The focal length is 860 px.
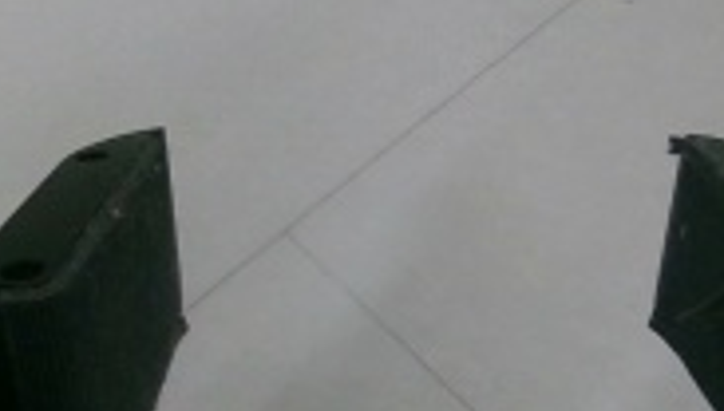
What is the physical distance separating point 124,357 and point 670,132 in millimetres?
125

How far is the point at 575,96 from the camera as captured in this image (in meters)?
0.180

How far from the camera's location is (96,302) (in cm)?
8.5

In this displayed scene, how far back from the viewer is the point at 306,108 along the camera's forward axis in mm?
177

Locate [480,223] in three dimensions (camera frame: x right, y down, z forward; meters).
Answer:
(0.023, 0.004, 0.164)

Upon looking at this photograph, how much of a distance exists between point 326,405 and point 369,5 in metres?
0.090

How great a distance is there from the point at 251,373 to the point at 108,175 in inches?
2.36

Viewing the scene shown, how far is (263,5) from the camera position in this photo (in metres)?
0.190

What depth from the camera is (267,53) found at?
183 millimetres

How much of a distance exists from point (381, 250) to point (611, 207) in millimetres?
46

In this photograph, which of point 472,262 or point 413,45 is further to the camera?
point 413,45

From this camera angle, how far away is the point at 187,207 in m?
0.164

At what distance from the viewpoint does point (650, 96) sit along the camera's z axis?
18.0 centimetres

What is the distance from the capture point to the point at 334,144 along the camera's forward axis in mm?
172

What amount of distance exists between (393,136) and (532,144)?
0.091 ft

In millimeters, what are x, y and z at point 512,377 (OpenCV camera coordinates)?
(26, 30, 149)

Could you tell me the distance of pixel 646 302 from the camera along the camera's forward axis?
6.17 inches

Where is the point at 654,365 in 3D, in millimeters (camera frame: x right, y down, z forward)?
(52, 29, 150)
